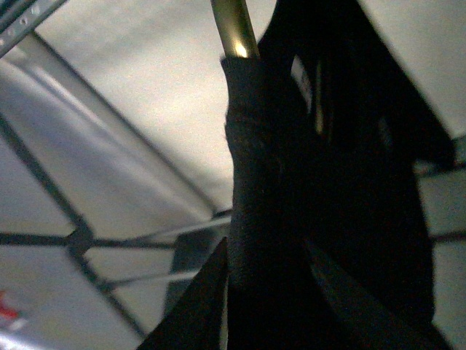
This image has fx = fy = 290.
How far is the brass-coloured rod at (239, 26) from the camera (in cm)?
10.0
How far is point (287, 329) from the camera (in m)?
0.077
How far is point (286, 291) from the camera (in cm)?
7.9
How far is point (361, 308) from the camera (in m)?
0.066
